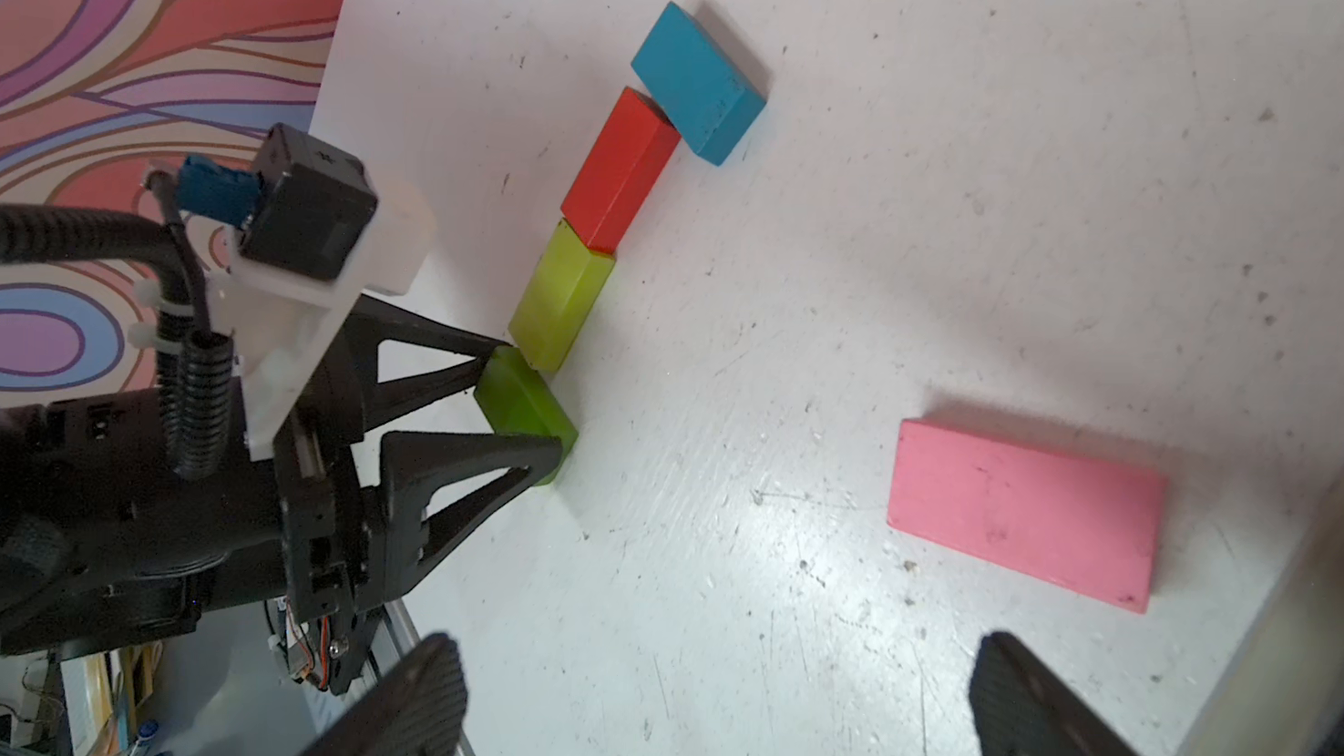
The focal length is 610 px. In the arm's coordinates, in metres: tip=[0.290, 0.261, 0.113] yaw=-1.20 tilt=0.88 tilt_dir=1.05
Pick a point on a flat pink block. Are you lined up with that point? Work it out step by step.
Flat pink block: pixel (1025, 525)
Where the gripper would land if it went straight down: (946, 565)
Offset right in the picture ≈ 0.025 m
Offset up in the picture ≈ 0.014 m
Picture right, in the arm's axes = (cos(yaw), sin(yaw)) = (cos(-1.20), sin(-1.20)) = (0.362, -0.932)
Picture up, in the arm's axes = (-sin(yaw), cos(yaw)) = (0.932, 0.362)
Move = offset right * picture right + offset up * picture up = 0.025 * (0.362, -0.932) + 0.014 * (0.932, 0.362) = (0.022, -0.018) m
Target = tip + move = (0.290, 0.261) + (0.022, -0.018) = (0.312, 0.243) m
Length of the move = sqrt(0.022^2 + (-0.018)^2) = 0.028 m
Lined up (within 0.02 m)? 0.028 >= 0.02, so no
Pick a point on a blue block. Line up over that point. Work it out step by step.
Blue block: pixel (697, 85)
Where the gripper would land if it went straight down: (946, 565)
Offset right in the picture ≈ -0.079 m
Offset up in the picture ≈ 0.157 m
Picture right, in the arm's axes = (cos(yaw), sin(yaw)) = (cos(-1.20), sin(-1.20)) = (0.362, -0.932)
Picture up, in the arm's axes = (-sin(yaw), cos(yaw)) = (0.932, 0.362)
Move = offset right * picture right + offset up * picture up = -0.079 * (0.362, -0.932) + 0.157 * (0.932, 0.362) = (0.118, 0.130) m
Target = tip + move = (0.290, 0.261) + (0.118, 0.130) = (0.408, 0.391) m
Length of the move = sqrt(0.118^2 + 0.130^2) = 0.176 m
Lined up to begin with (within 0.02 m)? 0.176 >= 0.02, so no
